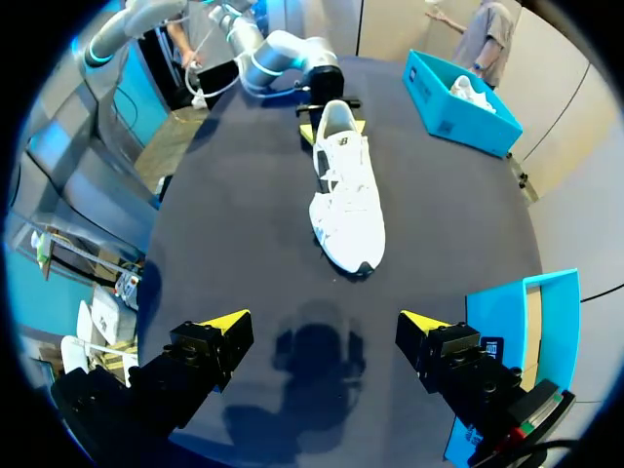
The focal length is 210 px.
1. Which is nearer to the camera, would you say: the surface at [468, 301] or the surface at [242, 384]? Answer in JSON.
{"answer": "surface at [242, 384]"}
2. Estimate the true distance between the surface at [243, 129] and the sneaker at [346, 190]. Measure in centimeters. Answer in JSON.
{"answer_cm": 35.2}
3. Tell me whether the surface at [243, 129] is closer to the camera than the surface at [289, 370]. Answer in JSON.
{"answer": false}
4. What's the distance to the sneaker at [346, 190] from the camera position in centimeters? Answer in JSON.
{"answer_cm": 28.6}
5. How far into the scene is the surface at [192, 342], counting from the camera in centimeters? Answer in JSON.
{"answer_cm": 6.4}
